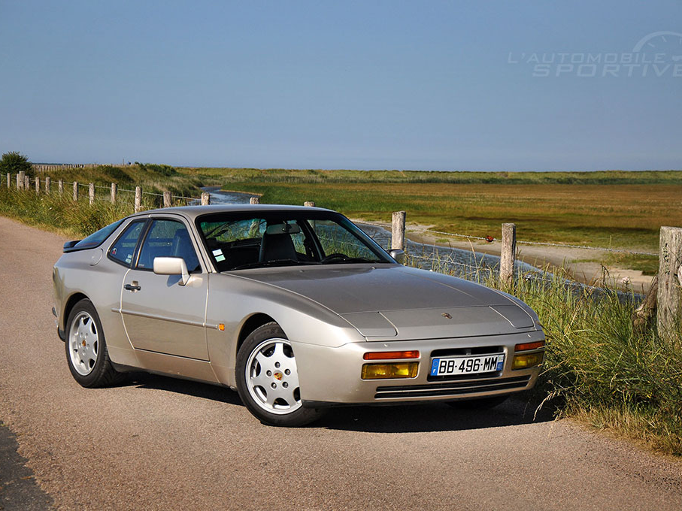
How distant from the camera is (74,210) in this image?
80.6ft

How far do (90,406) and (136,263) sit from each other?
1.17 meters

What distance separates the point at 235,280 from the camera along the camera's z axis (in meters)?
6.04

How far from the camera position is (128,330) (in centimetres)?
665

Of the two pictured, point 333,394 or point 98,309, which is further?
point 98,309

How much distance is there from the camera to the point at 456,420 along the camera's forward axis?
6092mm

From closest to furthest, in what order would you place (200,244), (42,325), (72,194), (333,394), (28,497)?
(28,497) < (333,394) < (200,244) < (42,325) < (72,194)

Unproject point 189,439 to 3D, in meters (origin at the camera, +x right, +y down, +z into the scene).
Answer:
(-0.95, 1.15, 5.48)

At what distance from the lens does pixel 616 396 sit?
21.0 ft

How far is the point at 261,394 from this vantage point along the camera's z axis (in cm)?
575

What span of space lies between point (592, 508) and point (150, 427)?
2.88 m

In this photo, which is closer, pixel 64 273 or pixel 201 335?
pixel 201 335

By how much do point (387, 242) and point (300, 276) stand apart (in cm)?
2456

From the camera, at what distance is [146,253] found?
22.7 feet

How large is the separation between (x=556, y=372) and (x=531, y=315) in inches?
45.9

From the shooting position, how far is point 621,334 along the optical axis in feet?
22.0

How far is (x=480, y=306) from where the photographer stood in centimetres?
578

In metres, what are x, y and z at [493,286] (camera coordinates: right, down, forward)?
(1.70, 0.35, 9.74)

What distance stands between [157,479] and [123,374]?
2.40 m

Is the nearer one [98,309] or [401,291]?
[401,291]

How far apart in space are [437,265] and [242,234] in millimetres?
3332

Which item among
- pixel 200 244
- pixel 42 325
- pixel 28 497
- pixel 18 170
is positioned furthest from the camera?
pixel 18 170

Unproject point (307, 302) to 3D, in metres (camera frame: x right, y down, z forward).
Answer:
(-0.21, 0.30, 5.52)
